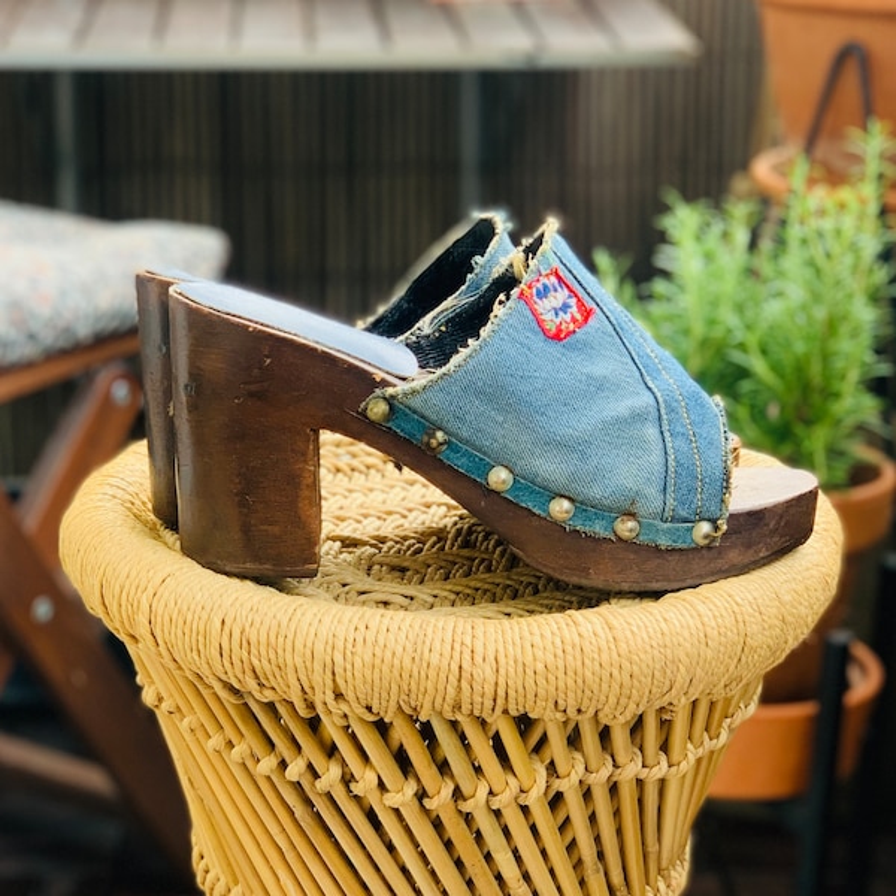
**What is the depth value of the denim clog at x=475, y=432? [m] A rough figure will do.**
0.80

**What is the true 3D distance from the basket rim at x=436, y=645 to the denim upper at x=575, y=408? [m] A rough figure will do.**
0.11

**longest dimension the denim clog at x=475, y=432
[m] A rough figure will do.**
0.24

